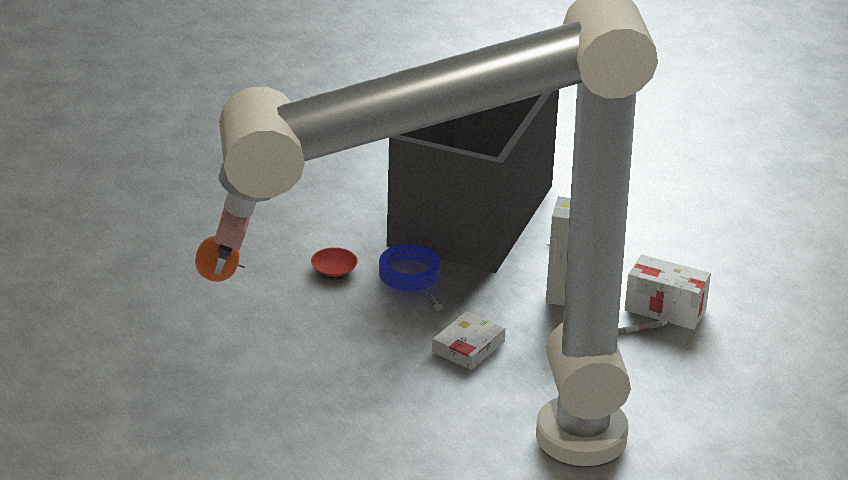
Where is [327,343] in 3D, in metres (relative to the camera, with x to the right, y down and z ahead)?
(-0.155, 0.167, 3.366)

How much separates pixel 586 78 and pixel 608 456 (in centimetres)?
65.4

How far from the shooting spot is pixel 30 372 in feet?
10.766

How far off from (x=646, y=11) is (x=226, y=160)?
1.795m

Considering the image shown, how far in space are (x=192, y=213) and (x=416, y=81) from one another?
39.32 inches

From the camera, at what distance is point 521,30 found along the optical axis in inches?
167.69

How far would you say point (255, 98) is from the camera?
279.2 centimetres

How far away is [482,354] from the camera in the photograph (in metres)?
3.330

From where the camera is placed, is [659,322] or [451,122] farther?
[451,122]

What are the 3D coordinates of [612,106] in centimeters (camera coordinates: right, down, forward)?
(25.3, -17.9, 281.1)

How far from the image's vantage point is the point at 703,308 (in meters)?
3.449

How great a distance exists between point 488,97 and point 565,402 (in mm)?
534

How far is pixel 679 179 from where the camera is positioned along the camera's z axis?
149.83 inches

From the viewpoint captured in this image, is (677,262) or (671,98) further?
(671,98)

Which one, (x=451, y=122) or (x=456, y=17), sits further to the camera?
(x=456, y=17)

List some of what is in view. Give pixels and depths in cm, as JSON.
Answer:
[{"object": "bowl", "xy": [334, 261], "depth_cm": 355.1}, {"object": "box", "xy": [667, 291], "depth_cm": 340.7}]

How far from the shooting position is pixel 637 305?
3446 millimetres

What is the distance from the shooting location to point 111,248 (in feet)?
11.716
